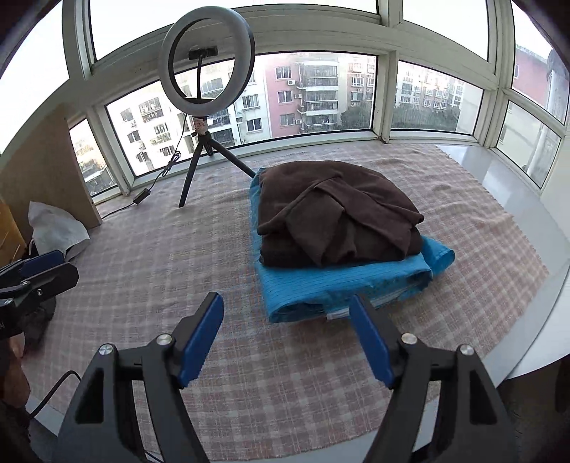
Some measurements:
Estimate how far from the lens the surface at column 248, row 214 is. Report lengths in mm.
452
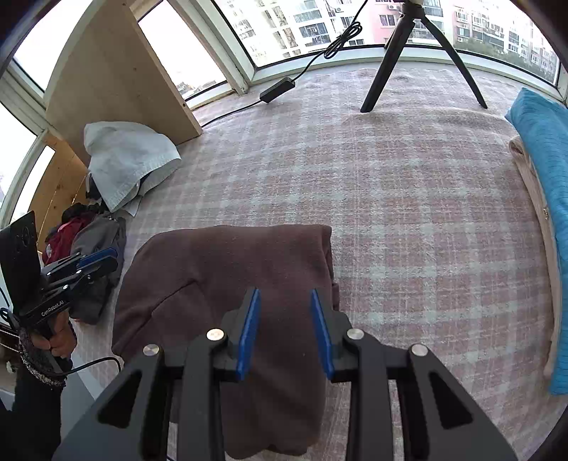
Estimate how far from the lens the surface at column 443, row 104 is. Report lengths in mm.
196
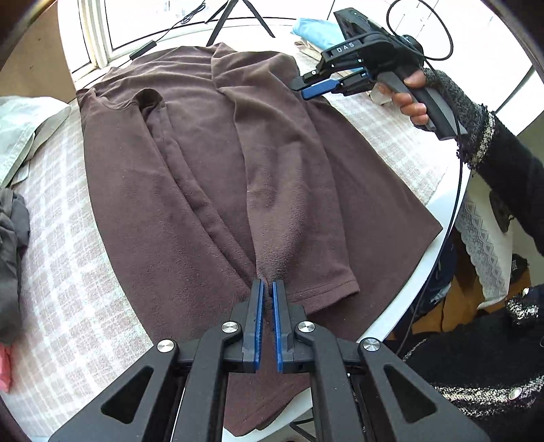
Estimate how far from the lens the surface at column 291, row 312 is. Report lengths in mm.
91
